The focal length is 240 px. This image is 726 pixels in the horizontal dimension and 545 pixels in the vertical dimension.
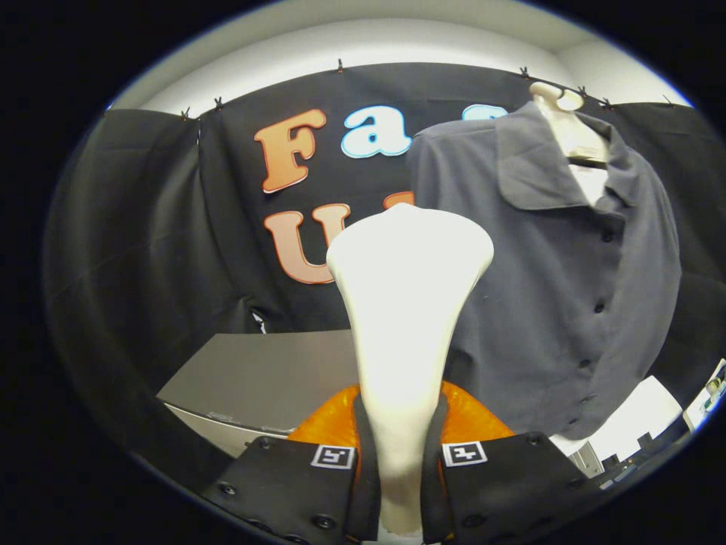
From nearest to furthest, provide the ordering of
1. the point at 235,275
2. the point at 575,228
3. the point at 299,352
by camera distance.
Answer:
the point at 575,228
the point at 299,352
the point at 235,275

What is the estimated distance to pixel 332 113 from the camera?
706 millimetres

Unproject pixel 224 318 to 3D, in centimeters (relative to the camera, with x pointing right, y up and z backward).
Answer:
(-58.9, -21.2, -88.6)

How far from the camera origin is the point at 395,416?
9.7 centimetres

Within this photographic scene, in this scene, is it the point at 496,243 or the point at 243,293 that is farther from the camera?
the point at 243,293

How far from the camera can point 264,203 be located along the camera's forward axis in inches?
33.30

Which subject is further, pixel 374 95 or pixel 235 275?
pixel 235 275

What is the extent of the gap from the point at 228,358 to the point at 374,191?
2.382 feet

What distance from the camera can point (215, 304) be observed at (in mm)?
851

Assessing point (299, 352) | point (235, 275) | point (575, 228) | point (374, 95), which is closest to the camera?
point (575, 228)

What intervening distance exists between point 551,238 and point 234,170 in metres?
1.03

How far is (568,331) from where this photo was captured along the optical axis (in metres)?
0.19

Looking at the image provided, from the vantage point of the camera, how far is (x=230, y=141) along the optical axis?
0.74 m

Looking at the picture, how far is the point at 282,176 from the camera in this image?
0.80 meters

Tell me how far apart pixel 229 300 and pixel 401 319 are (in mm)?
998

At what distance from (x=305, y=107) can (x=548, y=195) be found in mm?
934

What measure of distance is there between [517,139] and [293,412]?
0.50m

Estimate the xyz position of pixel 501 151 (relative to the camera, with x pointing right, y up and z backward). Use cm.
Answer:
(12.7, 13.7, -17.7)

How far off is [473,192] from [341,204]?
68.7cm

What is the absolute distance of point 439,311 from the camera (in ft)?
0.38

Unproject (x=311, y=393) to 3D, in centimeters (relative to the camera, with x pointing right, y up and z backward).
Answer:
(-9.5, -23.3, -35.8)

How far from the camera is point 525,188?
0.561 ft
